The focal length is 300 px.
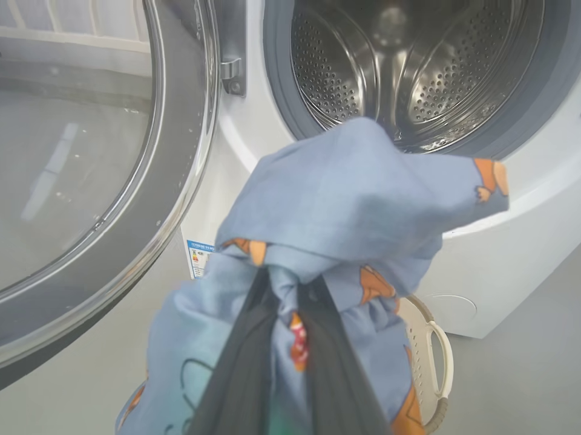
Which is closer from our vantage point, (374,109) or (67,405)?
(67,405)

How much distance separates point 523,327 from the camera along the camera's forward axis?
611 mm

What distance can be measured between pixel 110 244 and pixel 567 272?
3.350 ft

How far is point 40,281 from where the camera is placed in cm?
19.7

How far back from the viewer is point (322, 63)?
2.001 ft

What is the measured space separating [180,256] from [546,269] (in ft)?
2.172

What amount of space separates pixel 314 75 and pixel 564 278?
80.4cm

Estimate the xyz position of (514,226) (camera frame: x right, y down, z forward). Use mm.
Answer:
(296, 12, 387)

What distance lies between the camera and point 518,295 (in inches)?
18.28

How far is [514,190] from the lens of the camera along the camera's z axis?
37.0 cm

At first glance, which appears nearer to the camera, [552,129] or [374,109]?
[552,129]

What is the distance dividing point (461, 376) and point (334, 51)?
65.6 cm

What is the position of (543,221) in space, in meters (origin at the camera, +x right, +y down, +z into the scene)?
(0.327, 0.005, 0.374)

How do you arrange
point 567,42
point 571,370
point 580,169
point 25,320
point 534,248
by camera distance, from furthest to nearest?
point 571,370 → point 534,248 → point 580,169 → point 567,42 → point 25,320

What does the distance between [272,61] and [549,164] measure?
0.347 metres

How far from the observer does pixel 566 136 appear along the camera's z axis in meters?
0.320

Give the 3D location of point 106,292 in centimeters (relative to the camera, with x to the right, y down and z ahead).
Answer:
(-11.4, 4.7, 18.7)

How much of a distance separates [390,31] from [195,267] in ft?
1.908

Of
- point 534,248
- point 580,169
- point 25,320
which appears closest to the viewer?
point 25,320

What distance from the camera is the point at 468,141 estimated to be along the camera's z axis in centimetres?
38.6

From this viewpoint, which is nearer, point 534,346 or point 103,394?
point 103,394

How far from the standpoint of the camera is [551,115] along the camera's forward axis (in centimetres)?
31.0

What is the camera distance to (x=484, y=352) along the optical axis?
22.01 inches
